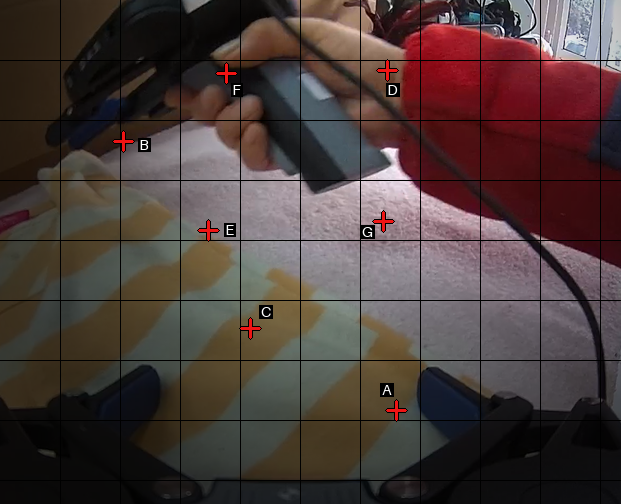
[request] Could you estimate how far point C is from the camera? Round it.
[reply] It's about 16 centimeters away.
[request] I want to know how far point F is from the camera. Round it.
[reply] 18 centimeters or so.
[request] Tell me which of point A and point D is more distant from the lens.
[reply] That would be point D.
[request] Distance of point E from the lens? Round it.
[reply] Maybe 24 centimeters.
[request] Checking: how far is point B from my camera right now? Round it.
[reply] Point B sits about 36 centimeters away.
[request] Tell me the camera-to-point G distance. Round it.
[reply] Looks like 26 centimeters.
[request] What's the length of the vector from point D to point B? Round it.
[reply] 29 centimeters or so.
